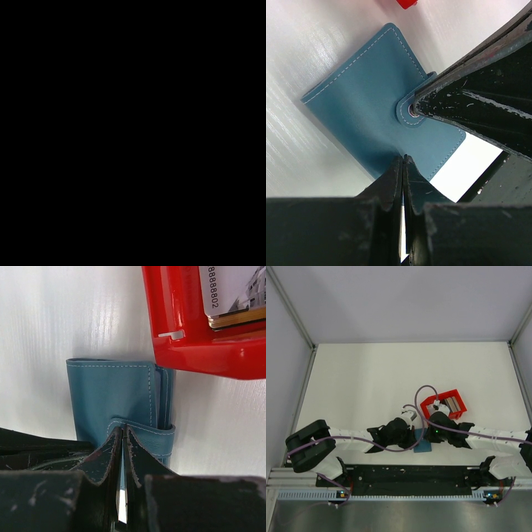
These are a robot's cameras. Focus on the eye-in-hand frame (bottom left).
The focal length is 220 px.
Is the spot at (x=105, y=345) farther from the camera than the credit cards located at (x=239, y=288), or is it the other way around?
the spot at (x=105, y=345)
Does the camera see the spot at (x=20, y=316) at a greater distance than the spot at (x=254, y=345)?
yes
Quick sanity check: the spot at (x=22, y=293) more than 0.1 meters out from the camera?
yes
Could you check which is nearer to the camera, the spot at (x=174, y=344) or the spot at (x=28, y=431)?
the spot at (x=174, y=344)
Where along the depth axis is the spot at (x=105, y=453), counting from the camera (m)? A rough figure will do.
0.09 meters
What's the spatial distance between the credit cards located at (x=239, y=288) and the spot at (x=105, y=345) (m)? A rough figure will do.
0.09 meters
